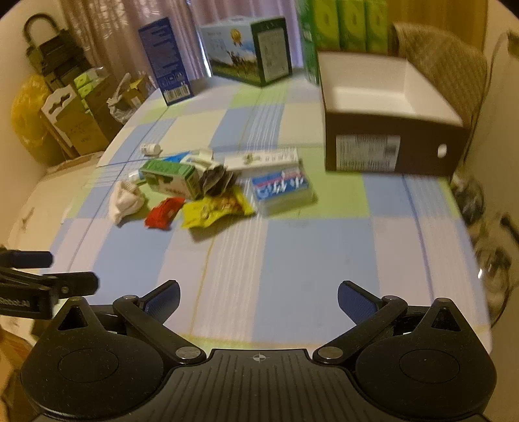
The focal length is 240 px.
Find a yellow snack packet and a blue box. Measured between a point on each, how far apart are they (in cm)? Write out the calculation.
Yellow snack packet: at (202, 213), depth ≈ 36.5 cm
Blue box: at (157, 37), depth ≈ 47.5 cm
Difference in the image plane ≈ 53.1 cm
Depth difference = 47.5 − 36.5 = 11.0 cm
Straight-line distance = √(difference in the image plane² + depth difference²) = √(53.1² + 11.0²) = 54.2 cm
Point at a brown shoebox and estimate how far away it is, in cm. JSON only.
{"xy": [386, 119], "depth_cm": 28.3}
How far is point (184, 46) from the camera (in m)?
1.263
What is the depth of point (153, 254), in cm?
35.0
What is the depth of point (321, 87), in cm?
35.6
